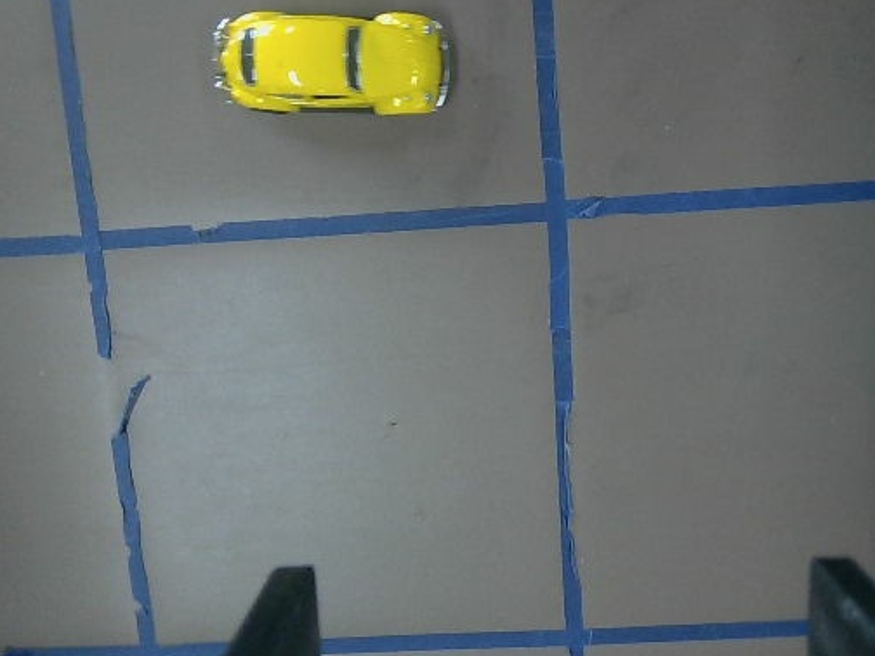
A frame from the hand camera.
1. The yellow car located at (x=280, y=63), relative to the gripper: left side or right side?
left
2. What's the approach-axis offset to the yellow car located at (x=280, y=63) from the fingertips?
23.5 centimeters
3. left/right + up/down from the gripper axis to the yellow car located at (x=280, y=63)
left 11.6 centimeters / up 14.4 centimeters
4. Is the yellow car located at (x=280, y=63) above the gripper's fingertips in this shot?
yes
